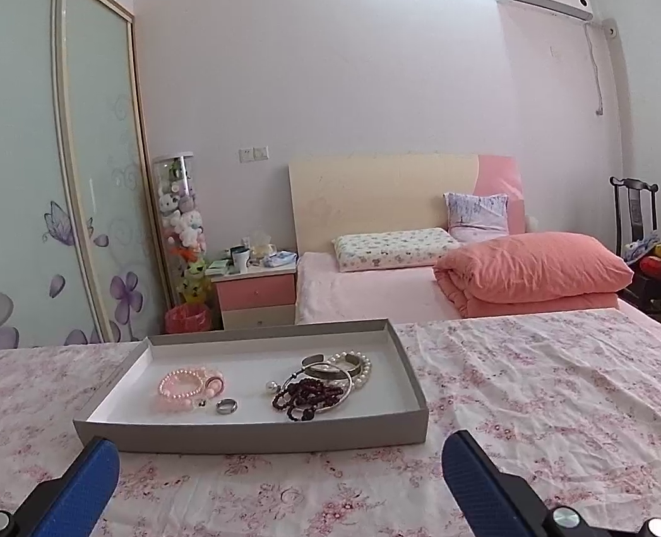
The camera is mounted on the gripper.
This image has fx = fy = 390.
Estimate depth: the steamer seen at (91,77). This photo doesn't show any steamer.
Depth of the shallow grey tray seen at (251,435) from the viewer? 0.29 m
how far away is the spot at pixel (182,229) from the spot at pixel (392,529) 2.16 m
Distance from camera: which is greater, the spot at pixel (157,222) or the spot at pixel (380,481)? the spot at pixel (157,222)
